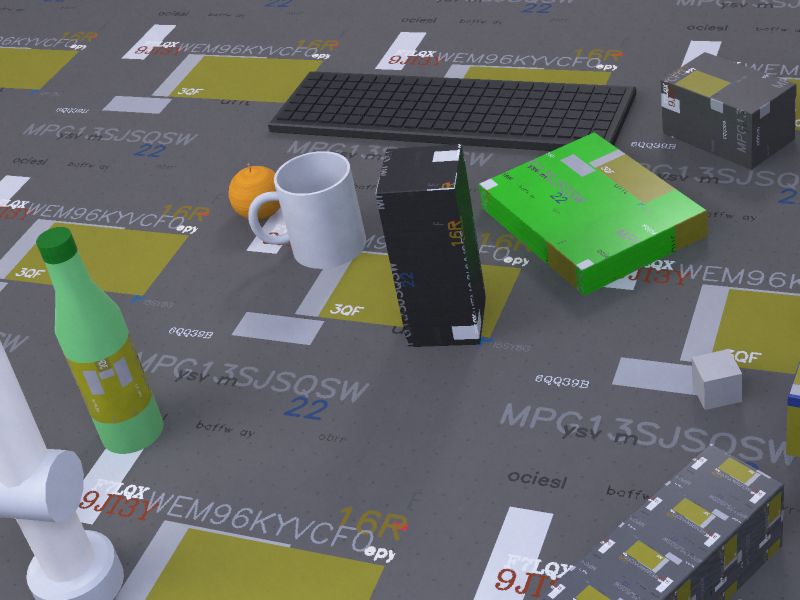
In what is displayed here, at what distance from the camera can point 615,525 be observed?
3.463ft

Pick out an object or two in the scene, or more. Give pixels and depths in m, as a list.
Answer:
- keyboard [453,110]: 1.566 m
- box [593,212]: 1.334 m

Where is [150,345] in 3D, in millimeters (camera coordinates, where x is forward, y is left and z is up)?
(1336, 256, -47)

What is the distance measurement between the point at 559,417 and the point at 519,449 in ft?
0.167

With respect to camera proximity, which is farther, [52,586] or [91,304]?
[91,304]

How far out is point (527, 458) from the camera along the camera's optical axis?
1.128m

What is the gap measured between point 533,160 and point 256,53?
1.786ft

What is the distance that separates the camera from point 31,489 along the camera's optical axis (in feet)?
3.230

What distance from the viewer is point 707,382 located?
1119mm

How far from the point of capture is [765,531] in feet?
3.213

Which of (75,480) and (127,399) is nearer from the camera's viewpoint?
(75,480)

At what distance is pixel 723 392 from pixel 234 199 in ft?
1.966

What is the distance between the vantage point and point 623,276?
1297 mm

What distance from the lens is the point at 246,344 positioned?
131.2cm

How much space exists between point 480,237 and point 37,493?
582mm

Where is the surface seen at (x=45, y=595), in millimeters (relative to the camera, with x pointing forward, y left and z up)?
(1052, 287, -239)

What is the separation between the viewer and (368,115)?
5.220ft

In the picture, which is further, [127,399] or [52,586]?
[127,399]
